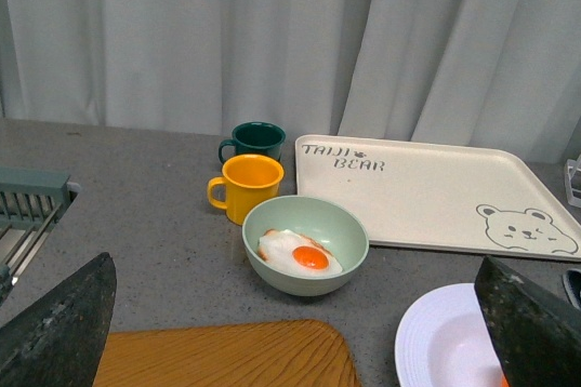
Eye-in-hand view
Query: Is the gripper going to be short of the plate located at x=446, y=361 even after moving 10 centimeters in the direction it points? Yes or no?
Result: Yes
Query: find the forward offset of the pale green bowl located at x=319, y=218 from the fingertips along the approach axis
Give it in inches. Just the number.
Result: 13.8
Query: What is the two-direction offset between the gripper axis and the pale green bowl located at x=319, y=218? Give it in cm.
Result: right: 7.0, down: 22.0
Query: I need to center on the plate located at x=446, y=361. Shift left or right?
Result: right
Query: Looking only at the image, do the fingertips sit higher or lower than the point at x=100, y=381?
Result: Higher
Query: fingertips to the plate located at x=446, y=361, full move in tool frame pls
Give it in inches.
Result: right: 6.6, down: 10.5, forward: 7.2
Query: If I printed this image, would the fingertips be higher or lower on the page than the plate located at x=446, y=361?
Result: Higher
